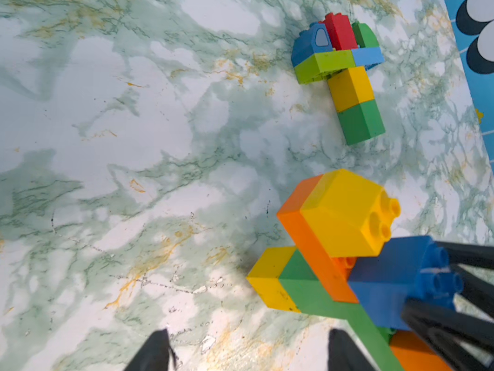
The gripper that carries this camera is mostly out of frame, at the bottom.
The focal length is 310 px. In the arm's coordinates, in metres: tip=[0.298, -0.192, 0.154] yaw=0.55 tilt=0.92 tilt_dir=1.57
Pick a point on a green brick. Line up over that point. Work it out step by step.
Green brick: pixel (360, 120)
Spot straight below the gripper: (122, 304)
Offset right in the image ≈ 0.228 m
Offset up in the image ≈ 0.166 m
Image right, in the arm's axes = (cos(yaw), sin(yaw)) = (cos(0.55), sin(0.55)) = (0.853, 0.523)
Image up, in the arm's axes = (-sin(yaw), cos(yaw)) = (-0.523, 0.853)
Move = offset right * image right + offset up * image up = 0.228 * (0.853, 0.523) + 0.166 * (-0.523, 0.853) = (0.108, 0.261) m
Goal = tip + move = (0.298, -0.192) + (0.108, 0.261) = (0.406, 0.069) m
Length of the move = sqrt(0.108^2 + 0.261^2) = 0.282 m
Lined up already (within 0.02 m)? 0.282 >= 0.02, so no
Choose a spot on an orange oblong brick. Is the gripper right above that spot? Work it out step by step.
Orange oblong brick: pixel (332, 271)
Spot straight below the gripper: (122, 304)
Offset right in the image ≈ 0.086 m
Offset up in the image ≈ 0.019 m
Image right, in the arm's axes = (cos(yaw), sin(yaw)) = (cos(0.55), sin(0.55)) = (0.853, 0.523)
Image up, in the arm's axes = (-sin(yaw), cos(yaw)) = (-0.523, 0.853)
Move = offset right * image right + offset up * image up = 0.086 * (0.853, 0.523) + 0.019 * (-0.523, 0.853) = (0.063, 0.061) m
Goal = tip + move = (0.298, -0.192) + (0.063, 0.061) = (0.361, -0.131) m
Length of the move = sqrt(0.063^2 + 0.061^2) = 0.088 m
Lined up (within 0.02 m)? 0.088 >= 0.02, so no
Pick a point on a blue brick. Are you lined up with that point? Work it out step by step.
Blue brick: pixel (410, 271)
Spot straight below the gripper: (122, 304)
Offset right in the image ≈ 0.096 m
Offset up in the image ≈ 0.020 m
Image right, in the arm's axes = (cos(yaw), sin(yaw)) = (cos(0.55), sin(0.55)) = (0.853, 0.523)
Image up, in the arm's axes = (-sin(yaw), cos(yaw)) = (-0.523, 0.853)
Move = offset right * image right + offset up * image up = 0.096 * (0.853, 0.523) + 0.020 * (-0.523, 0.853) = (0.071, 0.067) m
Goal = tip + move = (0.298, -0.192) + (0.071, 0.067) = (0.369, -0.125) m
Length of the move = sqrt(0.071^2 + 0.067^2) = 0.098 m
Lined up (within 0.02 m)? 0.098 >= 0.02, so no
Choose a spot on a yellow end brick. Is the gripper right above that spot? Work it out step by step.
Yellow end brick: pixel (350, 85)
Spot straight below the gripper: (122, 304)
Offset right in the image ≈ 0.214 m
Offset up in the image ≈ 0.200 m
Image right, in the arm's axes = (cos(yaw), sin(yaw)) = (cos(0.55), sin(0.55)) = (0.853, 0.523)
Image up, in the arm's axes = (-sin(yaw), cos(yaw)) = (-0.523, 0.853)
Move = offset right * image right + offset up * image up = 0.214 * (0.853, 0.523) + 0.200 * (-0.523, 0.853) = (0.078, 0.283) m
Goal = tip + move = (0.298, -0.192) + (0.078, 0.283) = (0.376, 0.091) m
Length of the move = sqrt(0.078^2 + 0.283^2) = 0.294 m
Lined up (within 0.02 m)? 0.294 >= 0.02, so no
